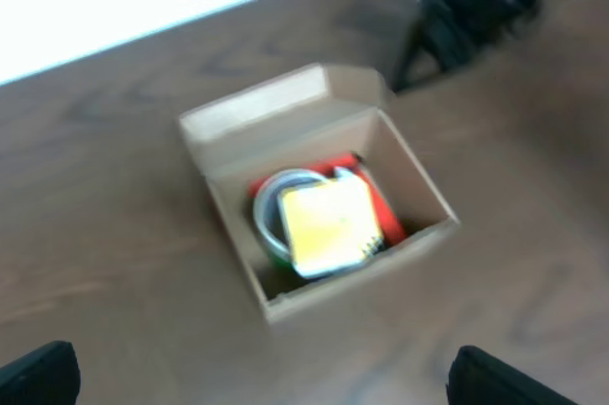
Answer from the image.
> For the next grasp on the box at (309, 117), shift left or shift right?
A: right B: left
A
> gripper pushed 60cm where it points... still short of the box?
A: Yes B: No
B
